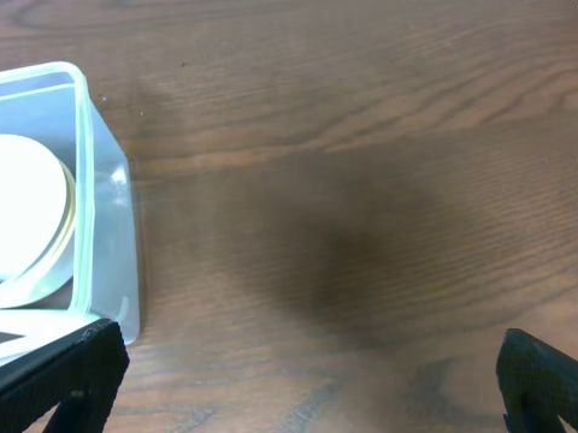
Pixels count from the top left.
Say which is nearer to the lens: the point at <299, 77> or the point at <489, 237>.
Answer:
the point at <489, 237>
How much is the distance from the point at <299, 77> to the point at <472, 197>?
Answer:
7.7 inches
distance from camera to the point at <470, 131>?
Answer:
13.2 inches
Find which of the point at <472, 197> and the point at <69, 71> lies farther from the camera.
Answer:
the point at <472, 197>
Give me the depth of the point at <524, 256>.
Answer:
11.2 inches
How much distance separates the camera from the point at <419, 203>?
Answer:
12.2 inches
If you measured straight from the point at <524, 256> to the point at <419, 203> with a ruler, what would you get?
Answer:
3.4 inches
